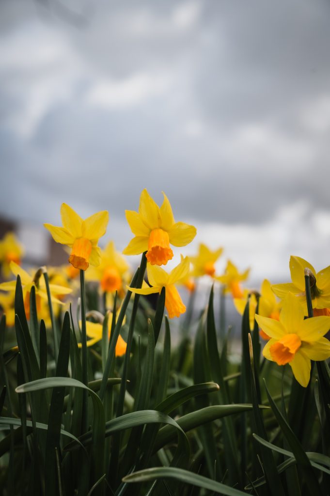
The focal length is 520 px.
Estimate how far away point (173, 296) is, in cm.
46.5
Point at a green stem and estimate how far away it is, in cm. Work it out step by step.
Pixel: (52, 317)
Opposite edges: (45, 271), (56, 363)
Apparent size = sqrt((56 - 45)^2 + (363 - 271)^2) = 93 px
Actual size: about 9.1 cm
Depth = focal length * actual size / apparent size = 520 * 9.1 / 93 = 50.9 cm
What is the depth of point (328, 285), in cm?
43.8
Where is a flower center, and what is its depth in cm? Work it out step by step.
Pixel: (159, 248)
Opposite edges: (159, 229), (159, 265)
Apparent size = 265 - 229 = 36 px
Actual size: about 3.0 cm
Depth = focal length * actual size / apparent size = 520 * 3.0 / 36 = 43.3 cm
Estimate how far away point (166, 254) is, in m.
0.431
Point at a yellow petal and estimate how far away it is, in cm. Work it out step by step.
Pixel: (149, 210)
Opposite edges: (143, 189), (155, 228)
Apparent size = sqrt((155 - 143)^2 + (228 - 189)^2) = 41 px
Actual size: about 3.5 cm
Depth = focal length * actual size / apparent size = 520 * 3.5 / 41 = 44.4 cm
